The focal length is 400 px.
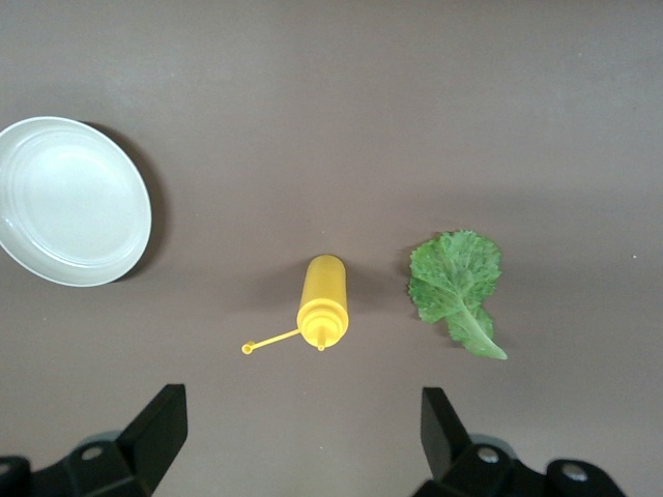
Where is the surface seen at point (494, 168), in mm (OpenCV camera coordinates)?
(183, -93, 456)

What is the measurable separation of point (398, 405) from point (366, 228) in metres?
0.255

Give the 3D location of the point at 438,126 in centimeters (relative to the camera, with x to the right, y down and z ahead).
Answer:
(11.7, -13.7, 44.5)

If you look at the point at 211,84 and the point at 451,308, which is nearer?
the point at 211,84

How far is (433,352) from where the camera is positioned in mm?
526

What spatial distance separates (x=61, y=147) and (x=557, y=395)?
0.699 metres

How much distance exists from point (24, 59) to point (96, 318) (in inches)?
12.51

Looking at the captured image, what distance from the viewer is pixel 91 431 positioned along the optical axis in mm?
585

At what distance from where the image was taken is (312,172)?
1.525ft

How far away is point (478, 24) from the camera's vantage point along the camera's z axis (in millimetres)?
415

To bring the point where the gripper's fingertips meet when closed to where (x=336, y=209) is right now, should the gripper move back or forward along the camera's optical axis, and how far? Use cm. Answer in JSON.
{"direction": "forward", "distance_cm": 31.2}

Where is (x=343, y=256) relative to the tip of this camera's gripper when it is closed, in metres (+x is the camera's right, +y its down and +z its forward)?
(0.022, -0.052, 0.329)

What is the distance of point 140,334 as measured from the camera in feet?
1.759

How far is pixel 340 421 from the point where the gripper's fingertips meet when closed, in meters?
0.439

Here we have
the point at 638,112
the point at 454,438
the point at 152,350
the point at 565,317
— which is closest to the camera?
the point at 454,438

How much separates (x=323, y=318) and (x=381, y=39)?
29.8 centimetres

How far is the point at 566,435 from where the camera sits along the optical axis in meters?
0.555

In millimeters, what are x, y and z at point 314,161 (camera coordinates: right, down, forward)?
(-22, -102, 461)

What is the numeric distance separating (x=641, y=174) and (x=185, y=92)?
523 millimetres

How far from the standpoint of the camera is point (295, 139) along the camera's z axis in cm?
45.5

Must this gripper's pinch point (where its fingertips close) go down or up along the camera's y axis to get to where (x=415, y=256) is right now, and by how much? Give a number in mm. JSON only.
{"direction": "up", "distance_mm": 52}

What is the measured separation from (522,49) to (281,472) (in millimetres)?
636

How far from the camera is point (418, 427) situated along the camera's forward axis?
1.840 ft

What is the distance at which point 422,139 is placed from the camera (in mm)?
450

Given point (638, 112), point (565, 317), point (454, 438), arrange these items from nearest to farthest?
point (454, 438), point (638, 112), point (565, 317)

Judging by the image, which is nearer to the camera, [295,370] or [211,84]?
[211,84]

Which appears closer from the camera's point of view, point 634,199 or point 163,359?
point 634,199
